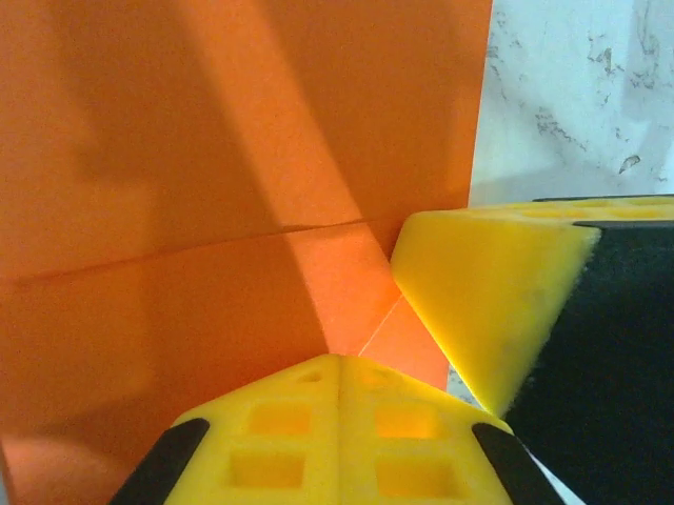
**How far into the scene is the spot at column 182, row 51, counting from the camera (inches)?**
2.4 inches

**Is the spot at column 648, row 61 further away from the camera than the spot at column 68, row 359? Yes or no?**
yes

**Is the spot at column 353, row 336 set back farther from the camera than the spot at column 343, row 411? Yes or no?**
yes

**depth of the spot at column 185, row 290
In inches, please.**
2.8 inches

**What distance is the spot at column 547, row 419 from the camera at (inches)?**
2.5 inches

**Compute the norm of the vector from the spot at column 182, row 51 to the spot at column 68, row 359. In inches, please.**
2.0 inches

